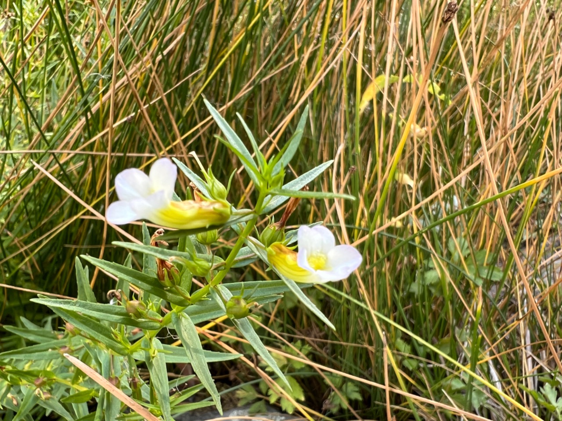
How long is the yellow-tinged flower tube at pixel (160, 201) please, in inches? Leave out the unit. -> 0.7
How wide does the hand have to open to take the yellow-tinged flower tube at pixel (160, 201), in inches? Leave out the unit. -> 0.4
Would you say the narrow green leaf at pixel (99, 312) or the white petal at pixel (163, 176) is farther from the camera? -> narrow green leaf
